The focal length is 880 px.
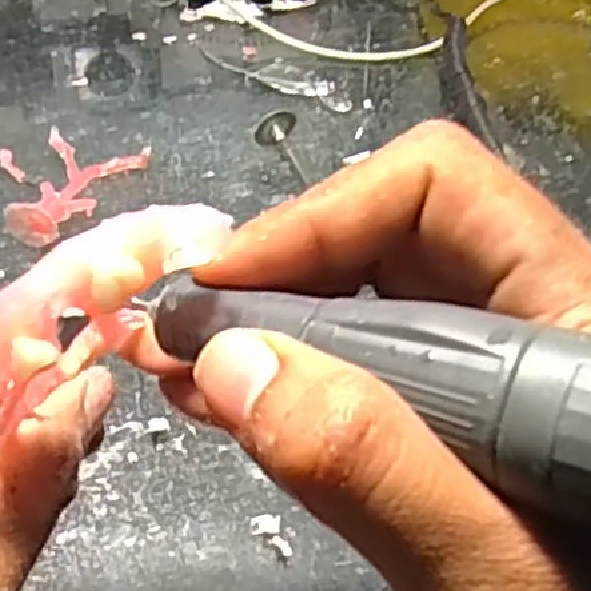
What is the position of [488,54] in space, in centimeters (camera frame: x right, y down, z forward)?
(10.4, -13.1, 47.9)

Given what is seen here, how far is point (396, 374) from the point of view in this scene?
13.5 centimetres

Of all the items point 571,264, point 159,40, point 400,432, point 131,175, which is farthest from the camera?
point 159,40

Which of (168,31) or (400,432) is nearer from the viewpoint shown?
(400,432)

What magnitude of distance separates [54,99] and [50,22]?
85 millimetres

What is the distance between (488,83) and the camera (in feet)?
1.499

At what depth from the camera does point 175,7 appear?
1.650 feet

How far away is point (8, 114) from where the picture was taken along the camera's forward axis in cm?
41.2

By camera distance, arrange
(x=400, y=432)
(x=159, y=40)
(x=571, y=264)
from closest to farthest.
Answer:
(x=400, y=432) < (x=571, y=264) < (x=159, y=40)

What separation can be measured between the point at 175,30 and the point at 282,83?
0.089 meters

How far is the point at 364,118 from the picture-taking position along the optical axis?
426mm

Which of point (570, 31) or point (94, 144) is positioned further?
point (570, 31)

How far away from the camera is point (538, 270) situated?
146 millimetres

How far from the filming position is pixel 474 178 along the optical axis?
148 mm

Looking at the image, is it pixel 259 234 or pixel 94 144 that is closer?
pixel 259 234

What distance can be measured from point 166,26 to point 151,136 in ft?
0.371

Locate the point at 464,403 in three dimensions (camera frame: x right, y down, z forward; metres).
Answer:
(0.024, 0.015, 0.128)

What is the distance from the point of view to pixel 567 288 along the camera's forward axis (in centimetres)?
14.5

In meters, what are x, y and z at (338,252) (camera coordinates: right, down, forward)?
(0.007, -0.008, 0.156)

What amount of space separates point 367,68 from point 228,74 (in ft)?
0.240

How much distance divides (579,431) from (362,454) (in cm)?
2.9

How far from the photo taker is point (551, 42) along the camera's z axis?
1.623 feet

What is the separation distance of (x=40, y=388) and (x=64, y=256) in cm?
4.2
